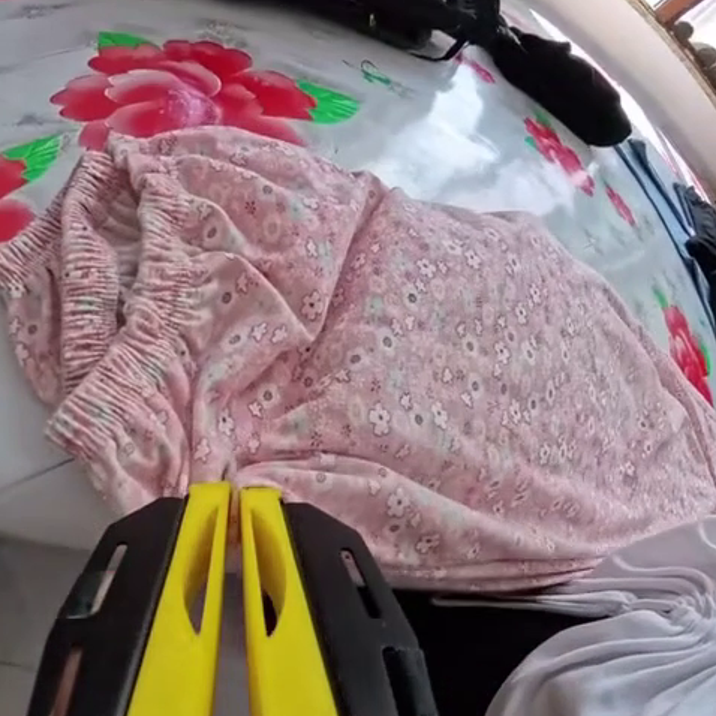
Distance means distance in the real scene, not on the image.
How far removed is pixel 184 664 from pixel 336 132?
1.181 ft

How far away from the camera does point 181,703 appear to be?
0.153 feet

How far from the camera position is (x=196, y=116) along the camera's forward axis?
273 millimetres

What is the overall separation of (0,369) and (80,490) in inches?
2.85

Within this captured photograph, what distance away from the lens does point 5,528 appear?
5.71 inches

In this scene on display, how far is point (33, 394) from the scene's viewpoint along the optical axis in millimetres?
155

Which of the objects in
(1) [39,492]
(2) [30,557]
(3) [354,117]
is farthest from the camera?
(2) [30,557]

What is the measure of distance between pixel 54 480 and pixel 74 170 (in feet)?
0.627

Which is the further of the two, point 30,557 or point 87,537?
point 30,557

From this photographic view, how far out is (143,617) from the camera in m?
0.060

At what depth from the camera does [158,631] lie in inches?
2.30

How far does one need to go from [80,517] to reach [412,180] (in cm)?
33.7

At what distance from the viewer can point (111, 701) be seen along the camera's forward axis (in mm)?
42

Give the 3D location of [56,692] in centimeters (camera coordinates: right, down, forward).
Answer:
(-4.7, 5.3, 4.0)

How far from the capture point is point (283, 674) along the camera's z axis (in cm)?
5.7

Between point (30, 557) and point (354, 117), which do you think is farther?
point (30, 557)

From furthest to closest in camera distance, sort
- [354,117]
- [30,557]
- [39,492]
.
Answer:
1. [30,557]
2. [354,117]
3. [39,492]

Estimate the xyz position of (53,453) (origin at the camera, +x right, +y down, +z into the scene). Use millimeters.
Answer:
(-134, 36, 150)

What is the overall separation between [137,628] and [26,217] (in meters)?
0.238

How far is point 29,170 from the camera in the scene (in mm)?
202

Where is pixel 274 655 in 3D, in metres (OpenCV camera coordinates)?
(-0.013, 0.052, 0.061)

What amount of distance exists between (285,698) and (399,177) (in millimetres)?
351
